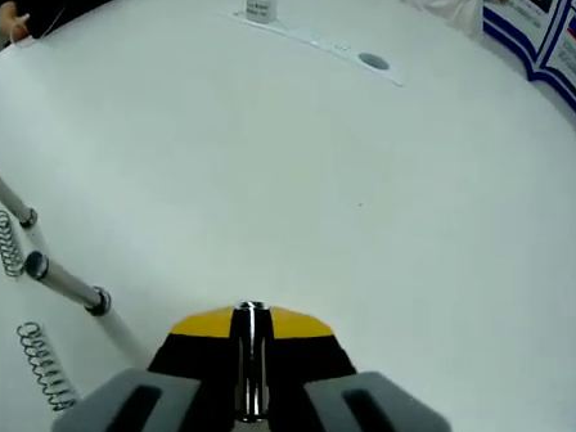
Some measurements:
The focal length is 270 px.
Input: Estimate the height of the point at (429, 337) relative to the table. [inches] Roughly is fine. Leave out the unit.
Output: 0
